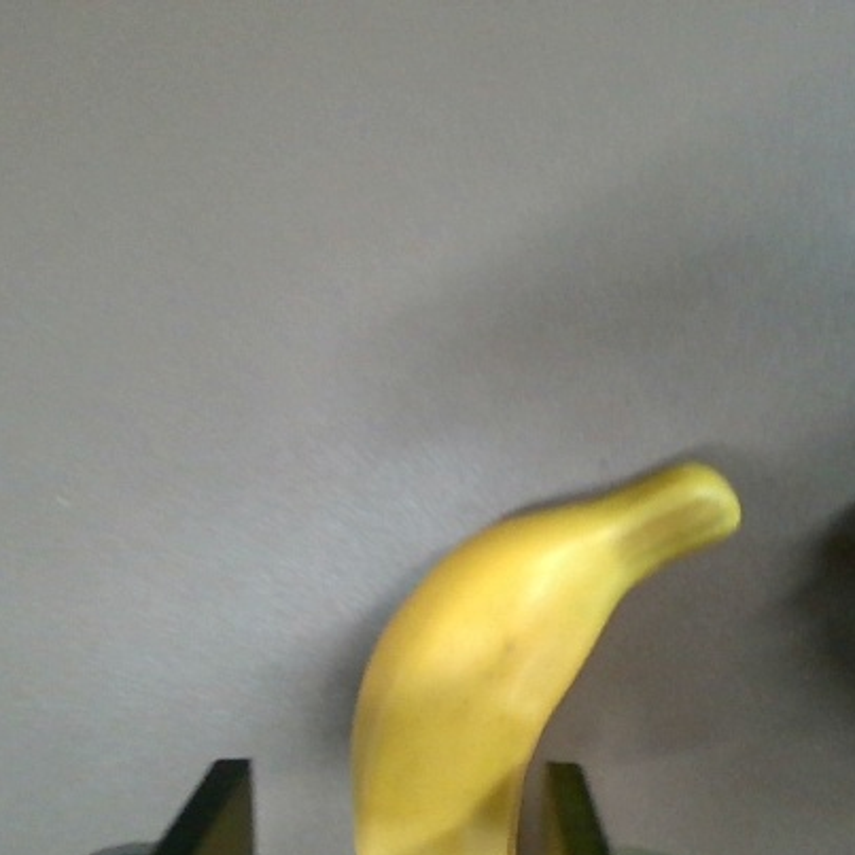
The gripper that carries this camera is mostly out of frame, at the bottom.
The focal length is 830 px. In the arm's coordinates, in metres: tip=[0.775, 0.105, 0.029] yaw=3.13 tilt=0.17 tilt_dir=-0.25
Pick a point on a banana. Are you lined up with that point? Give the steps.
Banana: pixel (482, 701)
Where the gripper would land: (394, 829)
Offset right in the picture ≈ 0.019 m
Offset up in the picture ≈ 0.028 m
Picture right, in the arm's axes = (cos(yaw), sin(yaw)) = (cos(3.13), sin(3.13)) = (-1.000, 0.012)
Picture up, in the arm's axes = (-sin(yaw), cos(yaw)) = (-0.012, -1.000)
Move = offset right × picture right + offset up × picture up = 0.019 × (-1.000, 0.012) + 0.028 × (-0.012, -1.000) = (-0.019, -0.028) m
Target = tip + move = (0.775, 0.105) + (-0.019, -0.028) = (0.756, 0.077) m
Distance to move = √((-0.019)² + (-0.028)²) = 0.034 m
Lined up (within 0.02 m)? 0.034 ≥ 0.02, so no
